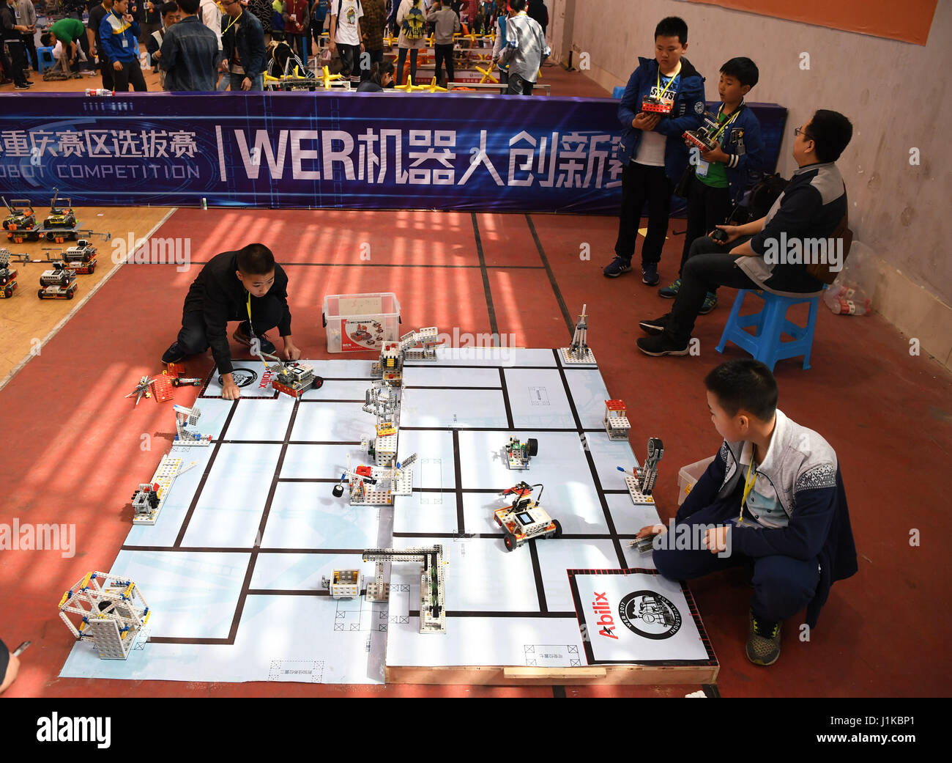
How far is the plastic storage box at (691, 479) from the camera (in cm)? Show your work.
Edge pixels: (714, 456), (678, 505)
True size ≈ 36.5 cm
Apparent size = √((714 − 678)² + (505 − 456)²) = 61 px
Focal length ≈ 730 px
Distance from the camera = focal length × true size / apparent size = 730 × 36.5 / 61 = 436.8 cm
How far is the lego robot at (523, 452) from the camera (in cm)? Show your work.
Edge pixels: (514, 435), (514, 469)
True size ≈ 20.8 cm
Apparent size = 469 − 435 = 34 px
Distance from the camera = focal length × true size / apparent size = 730 × 20.8 / 34 = 446.6 cm
